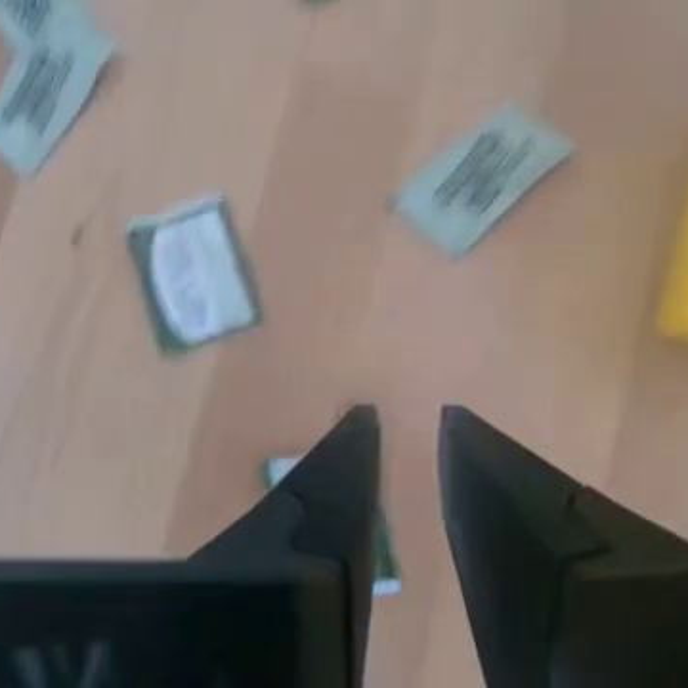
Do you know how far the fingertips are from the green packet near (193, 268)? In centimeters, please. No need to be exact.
14

